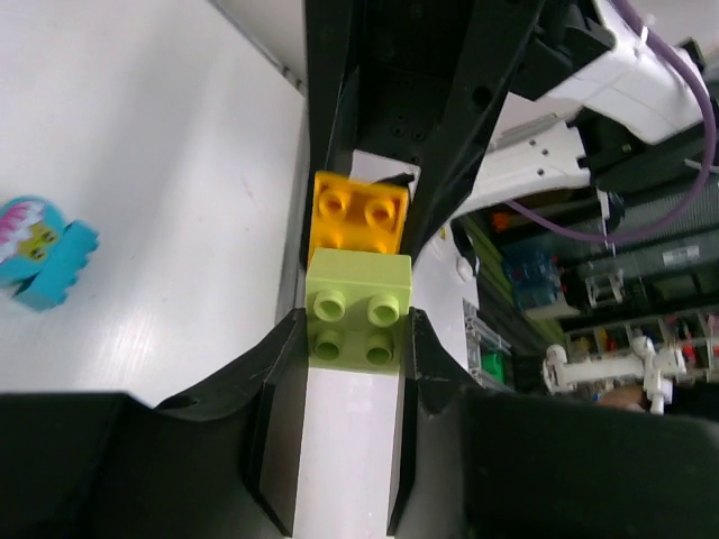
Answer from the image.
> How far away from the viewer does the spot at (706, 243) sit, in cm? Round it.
463 centimeters
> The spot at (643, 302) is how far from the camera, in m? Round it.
5.12 meters
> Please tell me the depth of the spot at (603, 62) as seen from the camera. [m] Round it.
0.29 meters
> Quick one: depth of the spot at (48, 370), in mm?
311 millimeters
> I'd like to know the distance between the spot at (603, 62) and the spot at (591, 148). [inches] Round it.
7 inches
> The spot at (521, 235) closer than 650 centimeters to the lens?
yep
